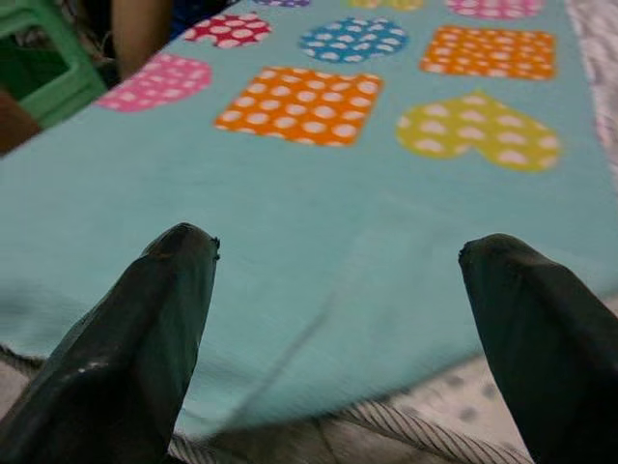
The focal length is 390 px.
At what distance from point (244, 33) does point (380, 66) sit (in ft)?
0.681

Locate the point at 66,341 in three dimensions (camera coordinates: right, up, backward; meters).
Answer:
(-0.037, -0.017, -0.061)

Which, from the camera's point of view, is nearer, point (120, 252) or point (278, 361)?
point (278, 361)

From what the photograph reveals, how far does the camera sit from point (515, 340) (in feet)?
0.253

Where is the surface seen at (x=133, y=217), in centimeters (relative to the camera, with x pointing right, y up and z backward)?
(-12.2, 0.8, -27.6)

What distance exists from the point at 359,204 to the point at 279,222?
0.187 feet

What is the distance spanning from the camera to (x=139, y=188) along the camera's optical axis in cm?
30.0

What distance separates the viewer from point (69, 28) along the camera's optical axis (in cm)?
87.3

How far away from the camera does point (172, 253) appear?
0.078 m

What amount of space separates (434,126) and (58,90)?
0.851 meters

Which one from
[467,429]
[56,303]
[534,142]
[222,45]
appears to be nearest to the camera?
[467,429]

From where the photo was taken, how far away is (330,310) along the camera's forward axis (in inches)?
8.25

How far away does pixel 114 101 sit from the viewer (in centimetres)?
40.6

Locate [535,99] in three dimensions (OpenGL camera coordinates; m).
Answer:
(0.214, 0.123, -0.372)

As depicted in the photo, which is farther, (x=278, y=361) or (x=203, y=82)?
(x=203, y=82)

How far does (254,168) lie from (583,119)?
288mm

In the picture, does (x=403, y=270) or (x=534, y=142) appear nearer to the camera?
(x=403, y=270)

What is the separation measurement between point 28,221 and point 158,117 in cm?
15.2

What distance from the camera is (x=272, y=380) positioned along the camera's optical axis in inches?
7.17

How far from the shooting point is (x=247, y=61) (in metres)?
0.466

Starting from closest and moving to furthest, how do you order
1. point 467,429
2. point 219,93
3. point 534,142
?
point 467,429 < point 534,142 < point 219,93

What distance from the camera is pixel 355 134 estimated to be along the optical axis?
1.119 ft

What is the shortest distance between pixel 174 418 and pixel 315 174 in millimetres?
242
